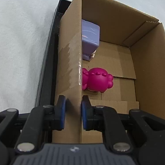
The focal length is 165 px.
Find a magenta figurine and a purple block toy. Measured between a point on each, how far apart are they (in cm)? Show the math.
Magenta figurine: at (97, 78), depth ≈ 22.2 cm
Purple block toy: at (90, 38), depth ≈ 23.2 cm
Offset across the image ≈ 5.7 cm
Depth offset = 23.2 - 22.2 = 1.0 cm
Straight-line distance = sqrt(offset across the image^2 + depth offset^2) = sqrt(5.7^2 + 1.0^2) = 5.8 cm
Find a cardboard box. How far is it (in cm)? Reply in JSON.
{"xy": [70, 67], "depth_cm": 16.8}
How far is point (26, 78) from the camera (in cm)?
22.9
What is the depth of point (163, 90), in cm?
22.1
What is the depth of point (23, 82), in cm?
22.5
